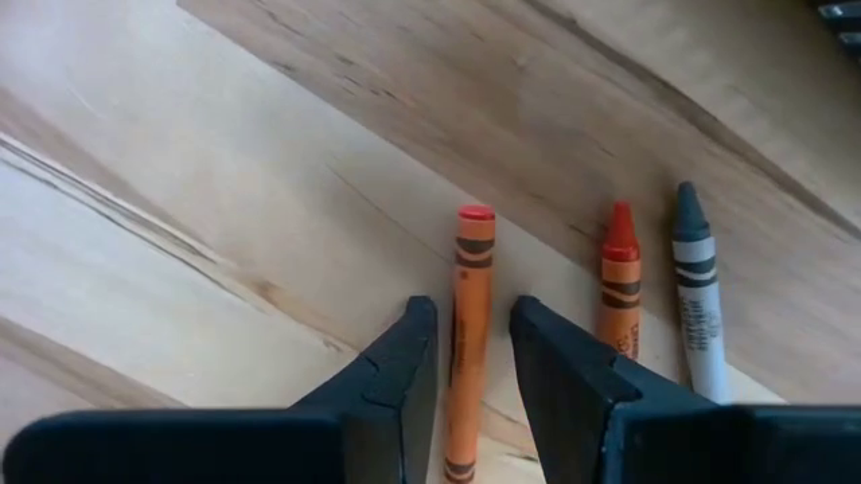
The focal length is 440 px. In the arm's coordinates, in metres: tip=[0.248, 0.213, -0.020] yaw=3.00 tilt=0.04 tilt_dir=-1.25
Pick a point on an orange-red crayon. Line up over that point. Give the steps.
Orange-red crayon: at (476, 226)
Where the gripper would land: (481, 315)
Gap right in the image: about -0.003 m
Gap up in the image: about 0.027 m
Image right, in the arm's axes = (cos(yaw), sin(yaw)) = (cos(3.00), sin(3.00)) = (-0.990, 0.141)
Image up, in the arm's axes = (-sin(yaw), cos(yaw)) = (-0.141, -0.990)
Move = gap right * image right + gap up * image up = -0.003 * (-0.990, 0.141) + 0.027 * (-0.141, -0.990) = (-0.001, -0.027) m
Goal = tip + move = (0.248, 0.213) + (-0.001, -0.027) = (0.247, 0.186) m
Length of the move = sqrt((-0.001)^2 + (-0.027)^2) = 0.027 m
Lined up to begin with (within 0.02 m)? 0.027 >= 0.02, so no
